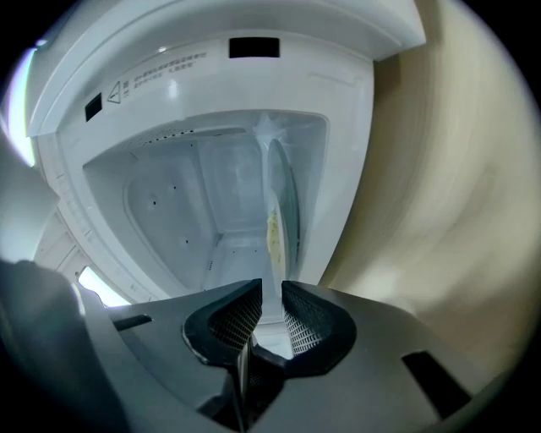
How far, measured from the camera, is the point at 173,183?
211mm

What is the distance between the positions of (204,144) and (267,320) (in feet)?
1.304

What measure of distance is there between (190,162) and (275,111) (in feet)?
0.946

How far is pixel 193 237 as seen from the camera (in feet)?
0.876

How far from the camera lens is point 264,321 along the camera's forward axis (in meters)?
0.188

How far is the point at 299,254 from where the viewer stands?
0.388 ft

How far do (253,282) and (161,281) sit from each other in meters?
0.155

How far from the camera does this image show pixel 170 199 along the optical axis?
0.659ft

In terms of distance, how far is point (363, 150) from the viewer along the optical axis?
0.063m

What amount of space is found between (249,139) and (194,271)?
0.324 metres

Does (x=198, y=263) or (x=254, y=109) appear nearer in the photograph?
(x=254, y=109)

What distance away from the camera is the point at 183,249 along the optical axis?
22.0 centimetres

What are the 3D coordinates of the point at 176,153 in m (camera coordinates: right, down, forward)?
(-0.189, -0.124, 0.204)

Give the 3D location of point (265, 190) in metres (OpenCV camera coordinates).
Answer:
(-0.018, -0.071, 0.353)

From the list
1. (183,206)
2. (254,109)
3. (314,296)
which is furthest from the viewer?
(183,206)

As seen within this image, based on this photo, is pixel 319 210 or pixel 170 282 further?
pixel 170 282

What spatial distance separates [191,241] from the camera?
0.839 ft

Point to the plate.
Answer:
(277, 212)
